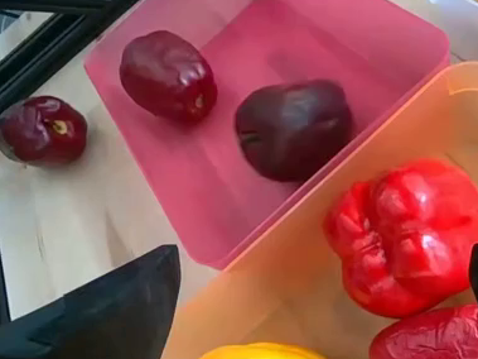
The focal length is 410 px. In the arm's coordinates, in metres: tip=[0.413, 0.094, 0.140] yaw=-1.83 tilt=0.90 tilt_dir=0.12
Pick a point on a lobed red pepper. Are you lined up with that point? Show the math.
Lobed red pepper: at (406, 237)
Spot straight below the gripper: (400, 314)
Error right in the picture ≈ 0.009 m
Error up in the picture ≈ 0.027 m
Picture right, in the arm's axes = (cos(yaw), sin(yaw)) = (cos(-1.83), sin(-1.83)) = (-0.256, -0.967)
Picture up, in the arm's axes = (-sin(yaw), cos(yaw)) = (0.967, -0.256)
Move = error right * picture right + error up * picture up = 0.009 * (-0.256, -0.967) + 0.027 * (0.967, -0.256) = (0.024, -0.016) m
Target = tip + move = (0.413, 0.094) + (0.024, -0.016) = (0.437, 0.078) m
Length of the move = sqrt(0.024^2 + (-0.016)^2) = 0.029 m
Lined up (within 0.02 m)? 0.029 >= 0.02, so no
